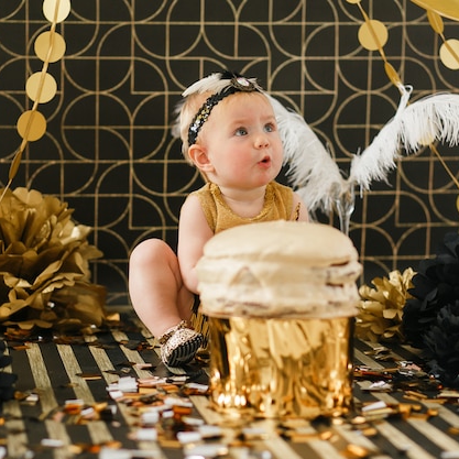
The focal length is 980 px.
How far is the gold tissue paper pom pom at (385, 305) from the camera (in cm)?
178.9
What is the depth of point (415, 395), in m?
1.408
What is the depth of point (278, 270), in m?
1.248
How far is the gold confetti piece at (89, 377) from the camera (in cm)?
149.7
